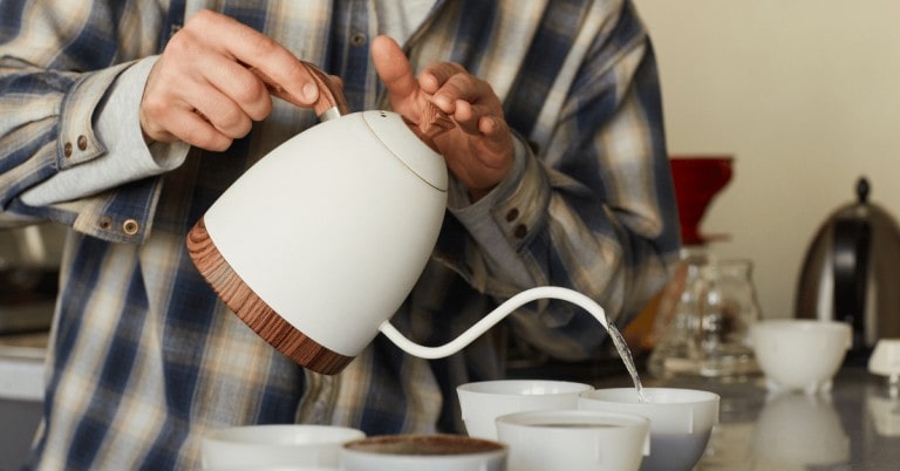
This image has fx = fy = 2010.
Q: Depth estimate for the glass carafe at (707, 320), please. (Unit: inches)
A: About 87.2 inches.
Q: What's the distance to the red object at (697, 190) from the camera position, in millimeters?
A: About 2333 millimeters.
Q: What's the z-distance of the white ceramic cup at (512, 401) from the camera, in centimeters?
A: About 126.0 centimeters.
